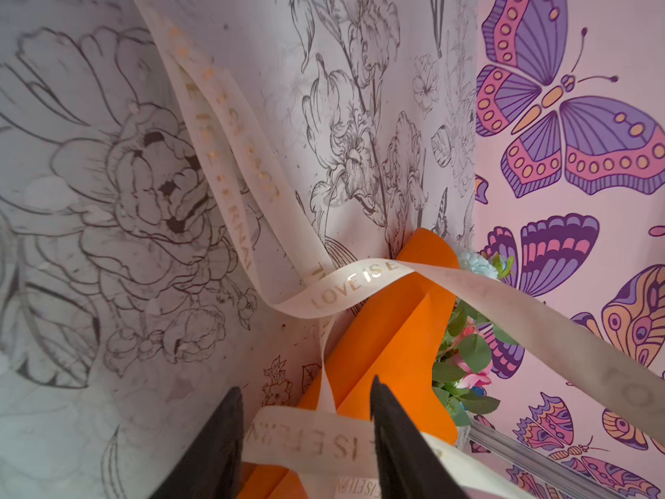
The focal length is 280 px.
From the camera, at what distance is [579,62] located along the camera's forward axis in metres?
0.374

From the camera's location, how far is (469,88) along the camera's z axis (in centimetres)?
39.2

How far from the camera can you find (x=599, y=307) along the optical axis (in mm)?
491

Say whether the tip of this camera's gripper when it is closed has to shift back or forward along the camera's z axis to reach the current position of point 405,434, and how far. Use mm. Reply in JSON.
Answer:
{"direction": "back", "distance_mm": 21}

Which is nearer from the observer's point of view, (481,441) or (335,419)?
(335,419)

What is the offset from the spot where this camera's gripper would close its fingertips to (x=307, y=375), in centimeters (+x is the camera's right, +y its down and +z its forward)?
(-1.0, 4.0, 11.7)

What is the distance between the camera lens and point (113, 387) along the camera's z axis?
11.2 centimetres

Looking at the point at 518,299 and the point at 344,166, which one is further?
the point at 344,166

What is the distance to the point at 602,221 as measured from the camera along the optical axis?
437 millimetres

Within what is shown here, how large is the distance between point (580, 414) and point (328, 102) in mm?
744

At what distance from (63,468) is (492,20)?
576 mm

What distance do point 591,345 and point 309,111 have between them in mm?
184

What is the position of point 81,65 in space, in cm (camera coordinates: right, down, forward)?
(-8.8, -6.0, 8.9)

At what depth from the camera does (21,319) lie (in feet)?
0.285

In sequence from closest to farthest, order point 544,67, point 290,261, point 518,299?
point 518,299 → point 290,261 → point 544,67

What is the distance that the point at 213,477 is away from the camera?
0.212ft

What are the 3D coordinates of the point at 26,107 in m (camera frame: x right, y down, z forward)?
(-0.098, -0.043, 0.081)

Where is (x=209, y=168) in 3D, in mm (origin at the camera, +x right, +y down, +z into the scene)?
(-60, -37, 130)

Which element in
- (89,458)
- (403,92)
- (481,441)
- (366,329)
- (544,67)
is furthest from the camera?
(481,441)

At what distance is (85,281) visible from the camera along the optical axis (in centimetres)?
9.9

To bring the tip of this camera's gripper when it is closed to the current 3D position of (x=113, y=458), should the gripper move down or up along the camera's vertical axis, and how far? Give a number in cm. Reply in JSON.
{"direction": "down", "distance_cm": 3.7}

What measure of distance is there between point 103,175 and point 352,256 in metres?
0.174

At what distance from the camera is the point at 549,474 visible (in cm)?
68.0

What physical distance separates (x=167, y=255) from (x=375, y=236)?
7.02 inches

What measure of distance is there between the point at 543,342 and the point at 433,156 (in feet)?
0.761

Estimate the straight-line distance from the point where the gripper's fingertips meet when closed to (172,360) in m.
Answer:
0.076
